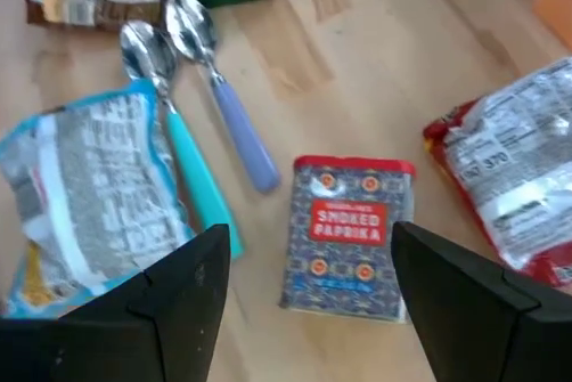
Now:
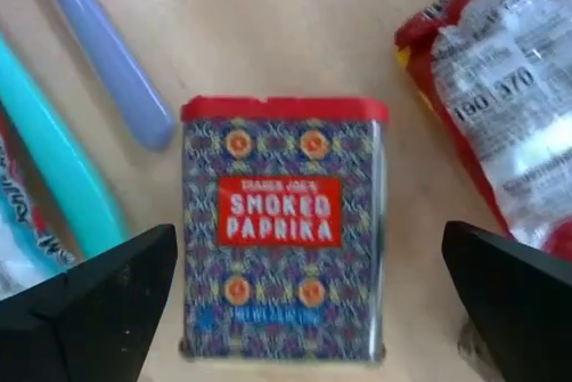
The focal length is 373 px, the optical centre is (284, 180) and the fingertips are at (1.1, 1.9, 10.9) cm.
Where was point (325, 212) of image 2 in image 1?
[375, 224]
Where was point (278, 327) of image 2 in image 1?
[343, 292]
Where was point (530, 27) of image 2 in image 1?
[503, 129]
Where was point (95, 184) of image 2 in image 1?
[225, 209]
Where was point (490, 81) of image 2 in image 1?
[481, 158]
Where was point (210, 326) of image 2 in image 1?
[301, 287]
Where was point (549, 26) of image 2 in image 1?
[515, 129]
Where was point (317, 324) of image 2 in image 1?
[368, 292]
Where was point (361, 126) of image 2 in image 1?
[399, 175]
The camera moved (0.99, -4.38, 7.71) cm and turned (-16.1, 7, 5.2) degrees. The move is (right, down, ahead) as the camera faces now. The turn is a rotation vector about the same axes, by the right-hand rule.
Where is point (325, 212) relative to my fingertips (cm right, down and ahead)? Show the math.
In image 1: (375, 224)
Lens distortion: small
Without the rotation = (375, 224) rotated by (16.1, -7, -5.2) degrees = (327, 112)
Parallax in y = 112 - 212 = -100 px
Pixels from centre = 112 - 180 = -68 px
Depth = (focal length * move down - pixels from centre * move ahead) / parallax = (373 * (-4.38) - (-68) * 7.71) / (-100) = (-1633.74 - (-524.28)) / (-100) = -1109.46 / (-100) = 11.1 cm
Right of the camera = (x - centre x) * depth / focal length = (325 - 284) * 11.1 / 373 = 1.2 cm
Down from the camera = (y - centre y) * depth / focal length = (212 - 180) * 11.1 / 373 = 1.0 cm
From the fingertips = (right, down, depth) - fingertips = (1.2, 1.0, 11.1) - (1.1, 1.9, 10.9) = (0.1, -0.9, 0.2) cm
Would closing now pinch that exact spot? yes
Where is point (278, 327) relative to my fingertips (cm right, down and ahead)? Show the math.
In image 1: (343, 292)
Lens distortion: small
Without the rotation = (343, 292) rotated by (16.1, -7, -5.2) degrees = (300, 180)
Parallax in y = 180 - 327 = -147 px
Pixels from centre = 180 - 180 = 0 px
Depth = (focal length * move down - pixels from centre * move ahead) / parallax = (373 * (-4.38) - 0 * 7.71) / (-147) = (-1633.74 - 0) / (-147) = -1633.74 / (-147) = 11.1 cm
Right of the camera = (x - centre x) * depth / focal length = (278 - 284) * 11.1 / 373 = -0.2 cm
Down from the camera = (y - centre y) * depth / focal length = (327 - 180) * 11.1 / 373 = 4.4 cm
From the fingertips = (right, down, depth) - fingertips = (-0.2, 4.4, 11.1) - (1.1, 1.9, 10.9) = (-1.3, 2.5, 0.2) cm
Would closing now pinch that exact spot? no
